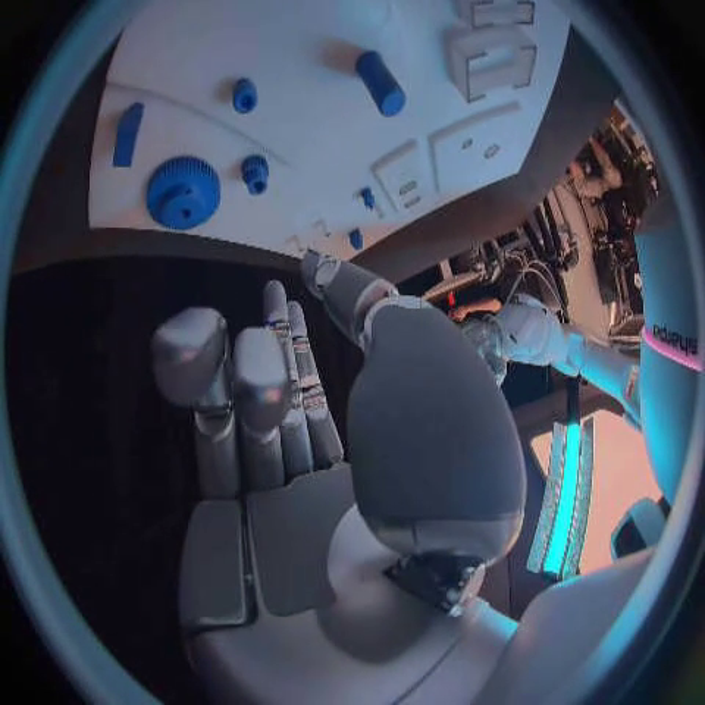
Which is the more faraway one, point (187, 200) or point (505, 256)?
point (505, 256)

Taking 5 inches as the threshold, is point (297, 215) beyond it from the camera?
yes

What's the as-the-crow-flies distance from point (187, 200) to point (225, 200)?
1.8 inches

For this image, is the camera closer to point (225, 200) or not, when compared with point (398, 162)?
yes

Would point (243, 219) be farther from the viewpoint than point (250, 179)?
yes

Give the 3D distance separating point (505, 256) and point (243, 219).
59.1 inches

